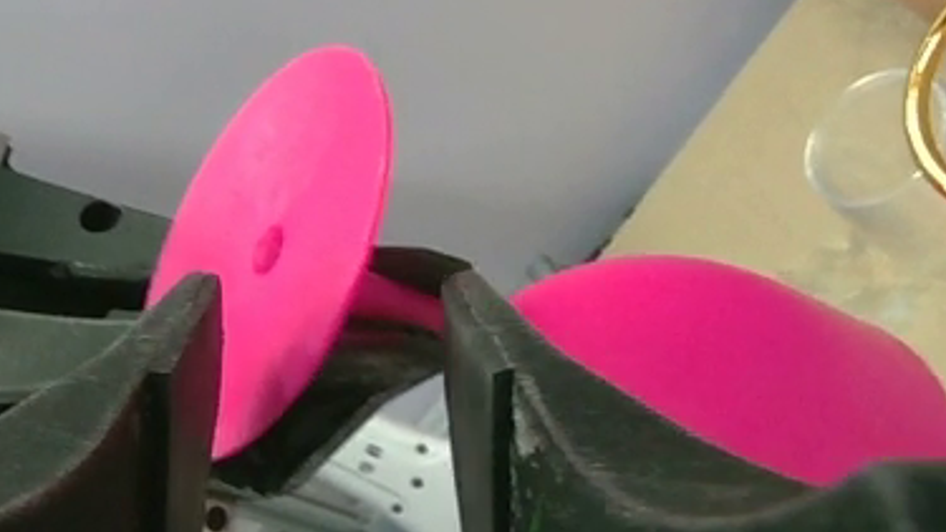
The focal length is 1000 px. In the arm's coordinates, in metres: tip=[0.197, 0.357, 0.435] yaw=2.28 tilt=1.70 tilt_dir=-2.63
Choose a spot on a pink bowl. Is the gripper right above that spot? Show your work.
Pink bowl: at (768, 374)
Where the gripper would land: (332, 292)
Offset right in the picture ≈ 0.013 m
Offset up in the picture ≈ 0.019 m (as if seen from straight overhead; perspective puts the point's pixel below the landing spot)
Picture right, in the arm's axes = (cos(yaw), sin(yaw)) = (cos(2.28), sin(2.28)) = (-0.651, 0.759)
Picture up, in the arm's axes = (-sin(yaw), cos(yaw)) = (-0.759, -0.651)
Move = offset right × picture right + offset up × picture up = 0.013 × (-0.651, 0.759) + 0.019 × (-0.759, -0.651) = (-0.023, -0.003) m
Goal = tip + move = (0.197, 0.357) + (-0.023, -0.003) = (0.174, 0.354) m
Distance to move = √((-0.023)² + (-0.003)²) = 0.023 m
Lined up (within 0.02 m)? 0.023 ≥ 0.02, so no
